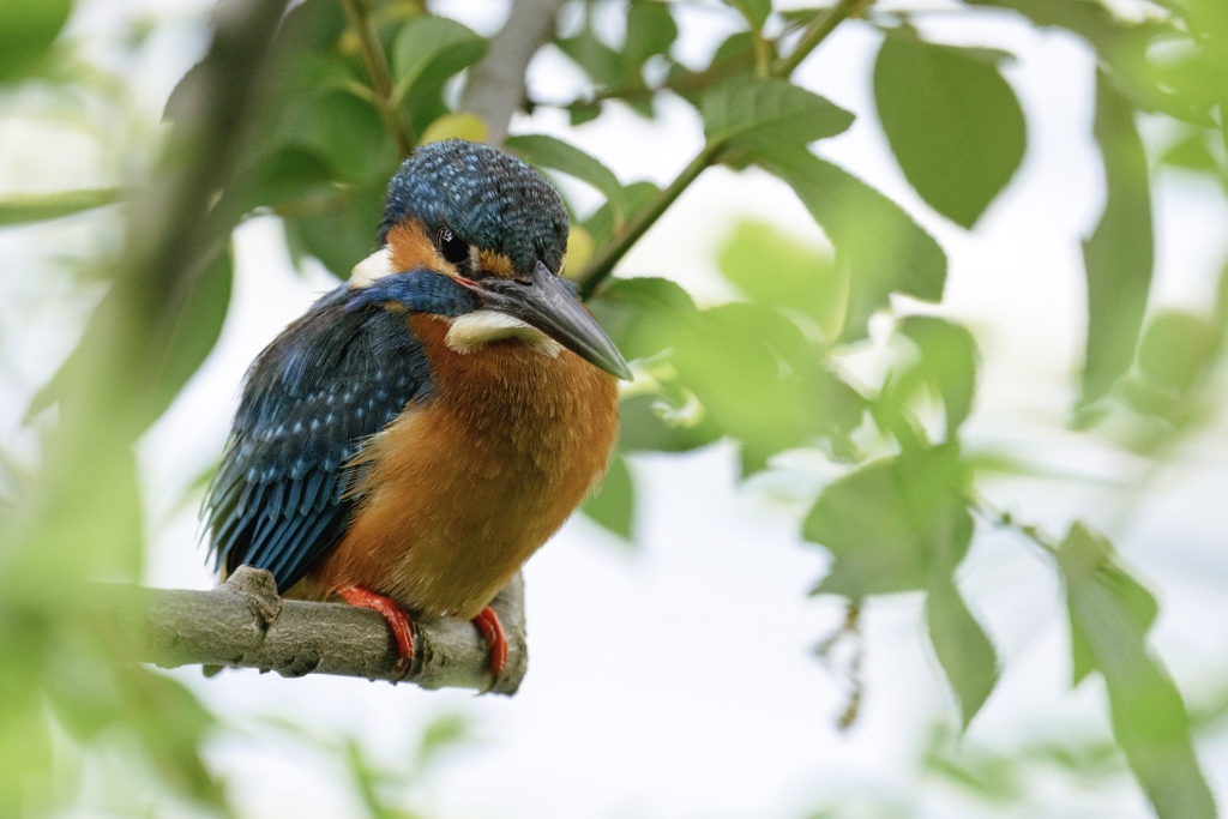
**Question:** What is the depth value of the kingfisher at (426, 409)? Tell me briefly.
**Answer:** The range from the camera to the kingfisher at (426, 409) is 51.2 cm.

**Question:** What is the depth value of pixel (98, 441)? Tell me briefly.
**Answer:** The range from the camera to pixel (98, 441) is 25.6 cm.

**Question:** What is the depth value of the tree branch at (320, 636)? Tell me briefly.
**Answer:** The range from the camera to the tree branch at (320, 636) is 43.5 cm.

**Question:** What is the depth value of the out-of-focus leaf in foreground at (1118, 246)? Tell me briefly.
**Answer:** The range from the camera to the out-of-focus leaf in foreground at (1118, 246) is 42.2 cm.

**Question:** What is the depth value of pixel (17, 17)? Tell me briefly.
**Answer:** The range from the camera to pixel (17, 17) is 25.8 cm.

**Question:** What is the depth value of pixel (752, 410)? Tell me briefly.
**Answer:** The range from the camera to pixel (752, 410) is 30.8 cm.

